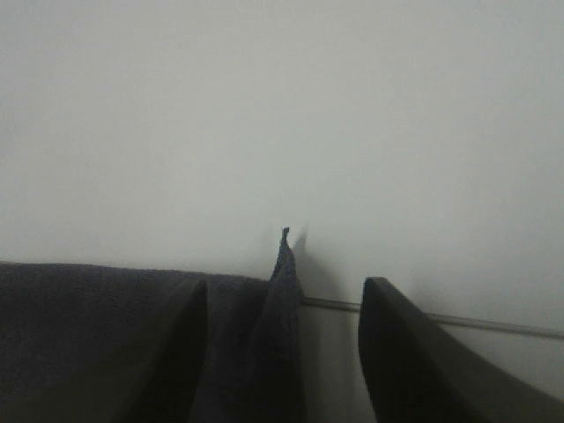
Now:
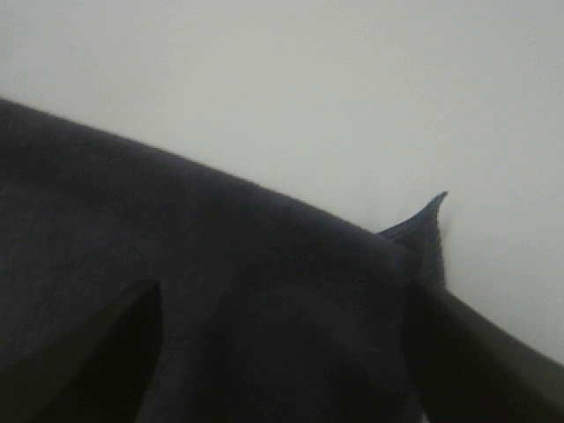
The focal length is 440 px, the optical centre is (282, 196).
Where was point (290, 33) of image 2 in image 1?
[206, 65]
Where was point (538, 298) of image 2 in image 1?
[507, 212]
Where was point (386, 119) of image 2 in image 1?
[313, 104]
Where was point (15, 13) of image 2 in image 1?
out of view
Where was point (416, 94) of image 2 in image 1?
[334, 70]
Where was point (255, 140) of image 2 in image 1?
[200, 175]
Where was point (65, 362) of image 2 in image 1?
on the gripper
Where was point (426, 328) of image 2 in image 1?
on the gripper
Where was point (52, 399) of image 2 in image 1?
on the gripper
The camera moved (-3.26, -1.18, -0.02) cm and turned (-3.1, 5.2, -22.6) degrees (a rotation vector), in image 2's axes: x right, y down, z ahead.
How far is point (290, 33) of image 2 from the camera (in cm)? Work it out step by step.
Same point in image 1: (206, 65)
Lens distortion: small
Without the rotation = (206, 65) rotated by (3.1, -5.2, 22.6) degrees = (227, 9)
Parallax in x = 227 − 290 = -63 px
Pixels from centre = 227 − 282 = -55 px
Depth = (focal length × move right − pixels from centre × move ahead) / parallax = (440 × (-3.26) − (-55) × (-0.02)) / (-63) = (-1434.4 − 1.1) / (-63) = -1435.5 / (-63) = 22.8 cm
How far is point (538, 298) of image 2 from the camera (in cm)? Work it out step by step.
Same point in image 1: (507, 212)
Lens distortion: small
Without the rotation = (507, 212) rotated by (3.1, -5.2, 22.6) degrees = (441, 263)
Parallax in x = 441 − 538 = -97 px
Pixels from centre = 441 − 282 = 159 px
Depth = (focal length × move right − pixels from centre × move ahead) / parallax = (440 × (-3.26) − 159 × (-0.02)) / (-97) = (-1434.4 − (-3.18)) / (-97) = -1431.22 / (-97) = 14.8 cm
